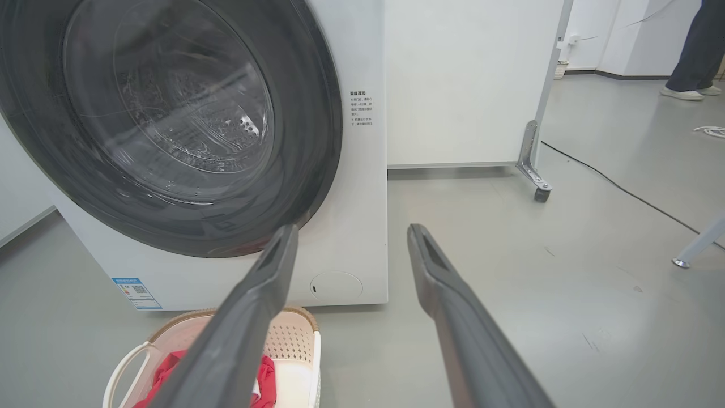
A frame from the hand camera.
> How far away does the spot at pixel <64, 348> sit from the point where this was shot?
62.0 centimetres
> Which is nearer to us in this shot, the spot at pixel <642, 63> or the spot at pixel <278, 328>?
the spot at pixel <278, 328>
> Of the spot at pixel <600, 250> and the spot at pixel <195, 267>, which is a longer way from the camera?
the spot at pixel <600, 250>
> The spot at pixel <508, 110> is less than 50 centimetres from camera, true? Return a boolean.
false
